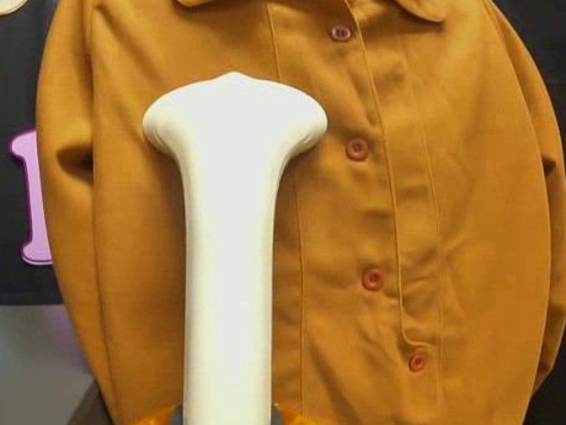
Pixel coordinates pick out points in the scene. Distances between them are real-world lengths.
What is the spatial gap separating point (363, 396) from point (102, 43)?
35.4cm

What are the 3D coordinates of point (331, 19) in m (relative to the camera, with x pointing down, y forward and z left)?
(-0.168, 0.273, -0.041)

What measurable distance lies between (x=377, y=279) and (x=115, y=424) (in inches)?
9.04

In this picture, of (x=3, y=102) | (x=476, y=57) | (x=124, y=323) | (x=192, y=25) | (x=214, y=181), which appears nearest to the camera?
(x=214, y=181)

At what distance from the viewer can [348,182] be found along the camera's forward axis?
0.902 feet

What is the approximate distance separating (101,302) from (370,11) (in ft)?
1.046

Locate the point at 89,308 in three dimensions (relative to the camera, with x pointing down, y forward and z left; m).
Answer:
(0.073, 0.241, 0.129)

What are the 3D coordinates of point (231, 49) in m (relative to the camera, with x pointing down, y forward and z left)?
(-0.135, 0.268, 0.033)

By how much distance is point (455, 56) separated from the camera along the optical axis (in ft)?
0.971

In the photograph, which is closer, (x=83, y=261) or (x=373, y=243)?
(x=83, y=261)

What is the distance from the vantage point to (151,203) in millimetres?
251

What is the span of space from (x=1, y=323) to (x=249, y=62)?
0.357 m

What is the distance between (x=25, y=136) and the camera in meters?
0.703

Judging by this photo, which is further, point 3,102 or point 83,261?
point 3,102

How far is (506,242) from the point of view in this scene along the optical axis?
0.968 ft

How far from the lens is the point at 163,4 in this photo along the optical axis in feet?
0.870

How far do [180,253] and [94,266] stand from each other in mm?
60

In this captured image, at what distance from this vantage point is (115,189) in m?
0.246

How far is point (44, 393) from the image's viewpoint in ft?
0.661

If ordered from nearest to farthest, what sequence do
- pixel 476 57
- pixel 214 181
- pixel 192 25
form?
1. pixel 214 181
2. pixel 192 25
3. pixel 476 57

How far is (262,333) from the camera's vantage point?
0.136 meters

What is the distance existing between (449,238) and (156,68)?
0.837 ft

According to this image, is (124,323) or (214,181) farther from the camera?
(124,323)
